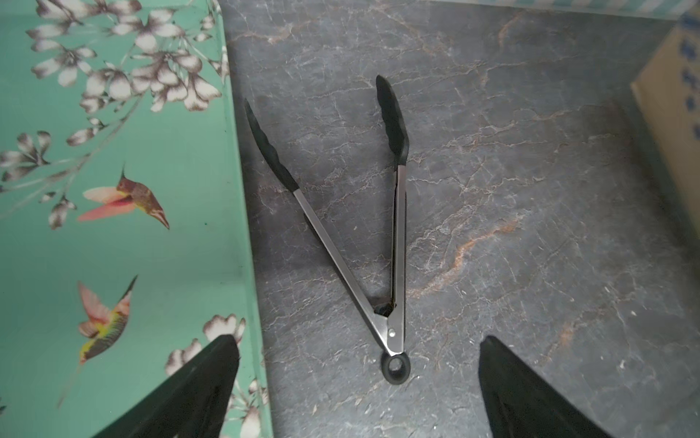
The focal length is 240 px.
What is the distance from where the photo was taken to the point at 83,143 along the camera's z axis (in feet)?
0.69

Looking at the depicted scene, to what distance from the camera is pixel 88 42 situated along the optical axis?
23.4cm

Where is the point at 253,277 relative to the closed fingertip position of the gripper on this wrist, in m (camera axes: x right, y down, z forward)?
(-0.077, -0.004, 0.092)

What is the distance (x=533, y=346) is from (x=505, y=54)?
1.000ft

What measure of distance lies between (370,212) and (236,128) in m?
0.15

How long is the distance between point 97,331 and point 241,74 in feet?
0.77

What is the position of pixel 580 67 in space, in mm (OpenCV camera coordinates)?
(286, -171, 310)

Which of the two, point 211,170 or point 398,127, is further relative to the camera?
point 398,127

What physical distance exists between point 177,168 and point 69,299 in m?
0.12

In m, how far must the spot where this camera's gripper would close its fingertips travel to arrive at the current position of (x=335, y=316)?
0.11

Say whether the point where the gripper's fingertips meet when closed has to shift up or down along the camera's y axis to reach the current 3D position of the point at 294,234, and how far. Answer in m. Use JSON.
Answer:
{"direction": "up", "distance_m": 0.032}

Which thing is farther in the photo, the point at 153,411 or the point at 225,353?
the point at 225,353

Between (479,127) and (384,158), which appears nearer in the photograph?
(384,158)

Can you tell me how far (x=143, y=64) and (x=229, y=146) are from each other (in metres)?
0.12

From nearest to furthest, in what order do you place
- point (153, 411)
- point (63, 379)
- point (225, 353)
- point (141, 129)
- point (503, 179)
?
point (153, 411)
point (225, 353)
point (63, 379)
point (141, 129)
point (503, 179)

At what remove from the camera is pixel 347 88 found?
0.26 metres

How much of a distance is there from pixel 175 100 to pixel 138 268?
14.4cm

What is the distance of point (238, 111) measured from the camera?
0.24m

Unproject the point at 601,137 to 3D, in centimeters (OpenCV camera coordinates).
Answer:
(28.7, -8.1, 28.4)

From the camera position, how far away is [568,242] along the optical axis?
0.799ft

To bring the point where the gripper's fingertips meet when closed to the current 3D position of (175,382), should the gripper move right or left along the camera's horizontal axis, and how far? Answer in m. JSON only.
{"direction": "left", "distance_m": 0.052}

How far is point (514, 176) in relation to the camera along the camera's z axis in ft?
0.84

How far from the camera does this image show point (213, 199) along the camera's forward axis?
0.21 metres

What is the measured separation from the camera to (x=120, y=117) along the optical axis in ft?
0.72

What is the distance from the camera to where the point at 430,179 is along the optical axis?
0.24 metres

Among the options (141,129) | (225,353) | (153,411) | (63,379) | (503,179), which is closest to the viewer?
(153,411)

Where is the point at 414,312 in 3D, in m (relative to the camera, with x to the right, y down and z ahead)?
(0.051, 0.080, 0.210)
